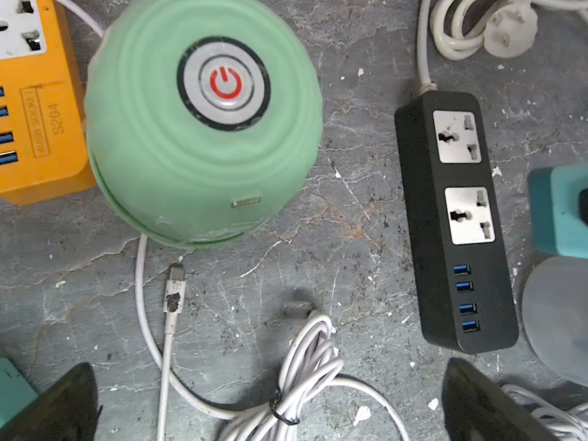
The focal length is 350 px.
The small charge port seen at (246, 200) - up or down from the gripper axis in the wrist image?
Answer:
Up
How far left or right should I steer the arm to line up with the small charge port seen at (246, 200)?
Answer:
7 millimeters to the left
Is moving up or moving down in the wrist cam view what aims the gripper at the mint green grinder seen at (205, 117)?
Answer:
Up
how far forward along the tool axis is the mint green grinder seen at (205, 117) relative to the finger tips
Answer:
Around 41 millimeters
